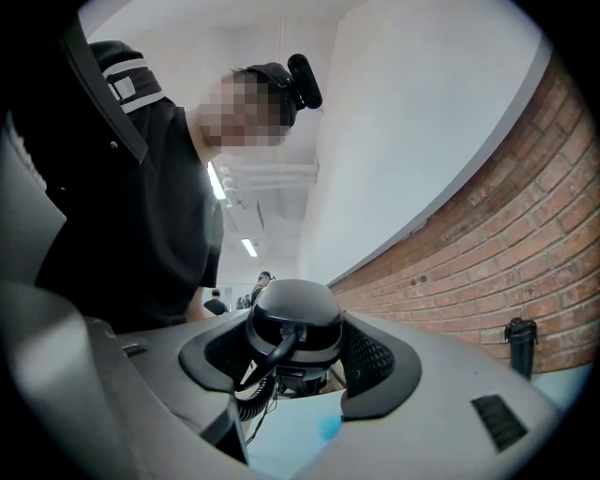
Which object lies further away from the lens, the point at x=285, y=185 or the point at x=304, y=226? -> The point at x=304, y=226.
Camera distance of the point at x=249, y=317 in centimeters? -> Around 9.2cm.
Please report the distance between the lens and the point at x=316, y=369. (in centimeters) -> Around 8.1cm.
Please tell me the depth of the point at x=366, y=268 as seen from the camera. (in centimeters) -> Around 105.4cm.
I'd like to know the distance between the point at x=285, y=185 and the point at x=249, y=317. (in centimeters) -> Around 205.7cm.
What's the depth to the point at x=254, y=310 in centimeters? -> Around 9.3cm.
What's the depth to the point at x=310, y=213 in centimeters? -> Around 238.6cm.
